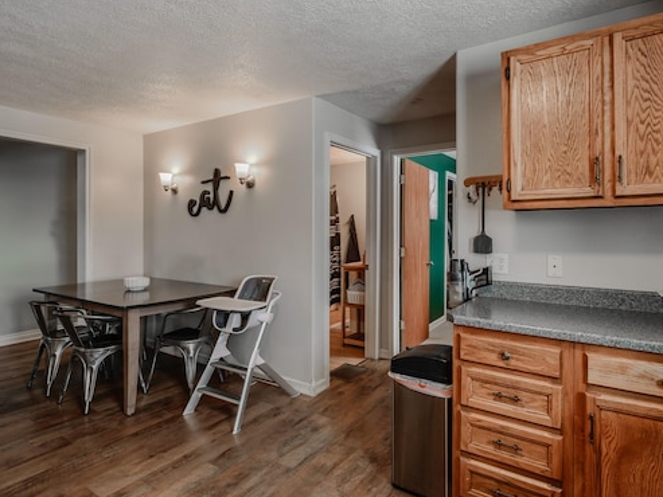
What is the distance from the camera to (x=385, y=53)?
2.56m

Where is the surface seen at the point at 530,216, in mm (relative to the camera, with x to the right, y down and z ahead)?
(1076, -172, 2275)

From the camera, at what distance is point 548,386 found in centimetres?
167

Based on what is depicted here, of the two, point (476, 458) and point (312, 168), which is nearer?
point (476, 458)

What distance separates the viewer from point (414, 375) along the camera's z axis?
6.79 ft

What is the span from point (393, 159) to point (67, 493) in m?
3.56

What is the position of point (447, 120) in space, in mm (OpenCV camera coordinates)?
(1077, -1198, 3905)

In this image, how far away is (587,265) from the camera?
2121 mm

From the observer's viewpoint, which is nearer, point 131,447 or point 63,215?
point 131,447

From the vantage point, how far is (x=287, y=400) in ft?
10.6

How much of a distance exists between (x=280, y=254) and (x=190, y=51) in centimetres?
165

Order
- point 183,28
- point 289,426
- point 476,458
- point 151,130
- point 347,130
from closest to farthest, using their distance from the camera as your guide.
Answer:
1. point 476,458
2. point 183,28
3. point 289,426
4. point 347,130
5. point 151,130

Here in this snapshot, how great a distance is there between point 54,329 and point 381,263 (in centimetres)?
293

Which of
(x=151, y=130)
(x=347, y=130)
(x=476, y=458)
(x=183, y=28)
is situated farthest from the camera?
(x=151, y=130)

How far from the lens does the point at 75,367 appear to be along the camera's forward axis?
392cm

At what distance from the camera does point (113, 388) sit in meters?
3.45

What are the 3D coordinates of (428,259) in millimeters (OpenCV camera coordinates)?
(1082, 127, 4693)

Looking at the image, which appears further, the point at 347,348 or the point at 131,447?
the point at 347,348

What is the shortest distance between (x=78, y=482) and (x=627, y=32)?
333cm

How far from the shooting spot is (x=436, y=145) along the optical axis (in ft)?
13.0

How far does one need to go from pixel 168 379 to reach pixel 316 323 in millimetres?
1446

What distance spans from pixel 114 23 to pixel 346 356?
3450 mm

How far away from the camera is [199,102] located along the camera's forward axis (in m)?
3.50
